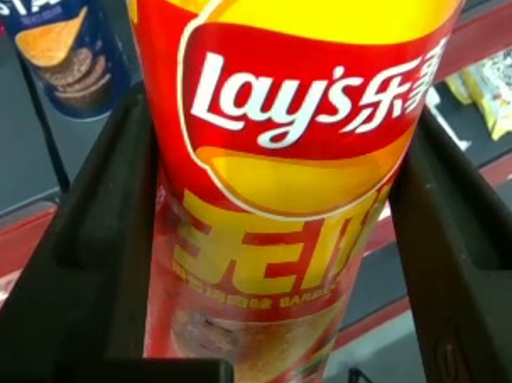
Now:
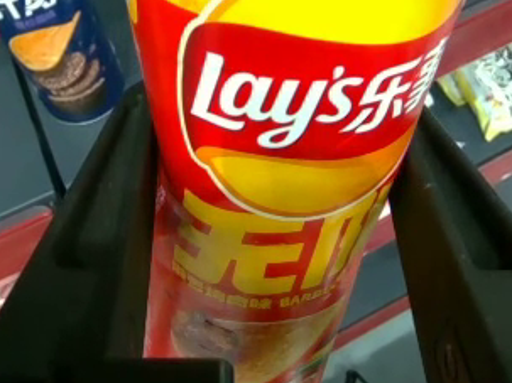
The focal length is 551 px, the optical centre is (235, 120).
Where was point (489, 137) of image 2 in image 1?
[495, 136]
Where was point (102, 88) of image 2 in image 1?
[108, 84]
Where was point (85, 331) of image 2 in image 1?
on the gripper
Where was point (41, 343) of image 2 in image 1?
on the gripper
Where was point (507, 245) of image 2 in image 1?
on the gripper
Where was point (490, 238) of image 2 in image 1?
on the gripper
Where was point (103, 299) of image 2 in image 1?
on the gripper
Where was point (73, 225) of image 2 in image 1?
on the gripper
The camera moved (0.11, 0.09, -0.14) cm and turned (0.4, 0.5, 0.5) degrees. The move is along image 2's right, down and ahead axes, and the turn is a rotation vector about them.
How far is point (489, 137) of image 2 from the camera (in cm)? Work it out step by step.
Match in image 1: (495, 136)
Lens distortion: small
Without the rotation = (495, 136) rotated by (-0.4, -0.5, -0.5) degrees = (489, 138)
Shift in y = 138 − 137 = 1 px, too small to triangulate
Estimated depth ≈ 81.7 cm
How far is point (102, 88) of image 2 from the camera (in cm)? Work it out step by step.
Match in image 1: (108, 84)
Lens distortion: small
Without the rotation = (108, 84) rotated by (-0.4, -0.5, -0.5) degrees = (103, 89)
Shift in x = 103 − 102 = 1 px, too small to triangulate
Estimated depth ≈ 38.0 cm
